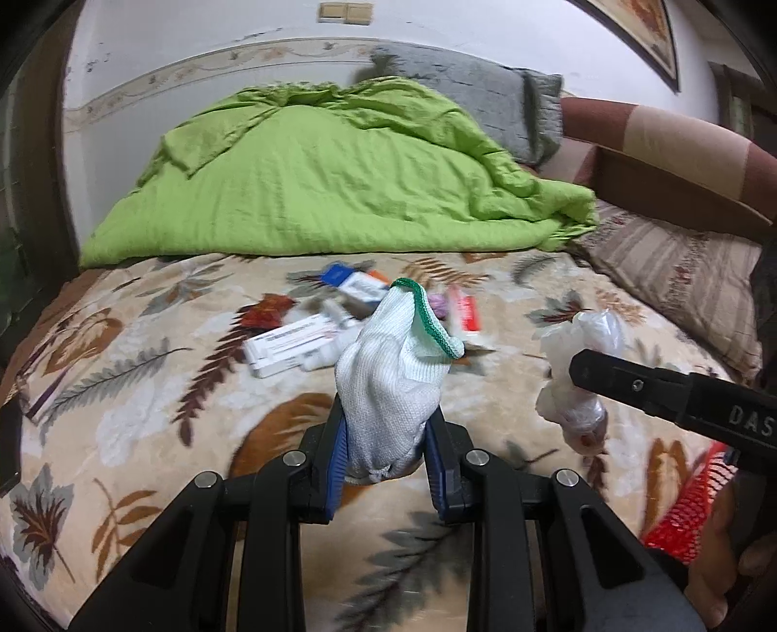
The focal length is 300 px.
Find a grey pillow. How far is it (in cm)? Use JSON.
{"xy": [485, 92], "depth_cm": 68.2}
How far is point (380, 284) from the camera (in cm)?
32.7
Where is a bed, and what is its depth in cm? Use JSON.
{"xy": [145, 414], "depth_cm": 20.3}
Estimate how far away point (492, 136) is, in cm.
75.6
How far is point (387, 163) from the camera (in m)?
0.605
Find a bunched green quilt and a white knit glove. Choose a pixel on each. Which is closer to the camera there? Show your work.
Bunched green quilt: at (315, 185), depth ≈ 55.1 cm
White knit glove: at (392, 369), depth ≈ 10.7 cm
Depths: 10.7 < 55.1
Answer: white knit glove
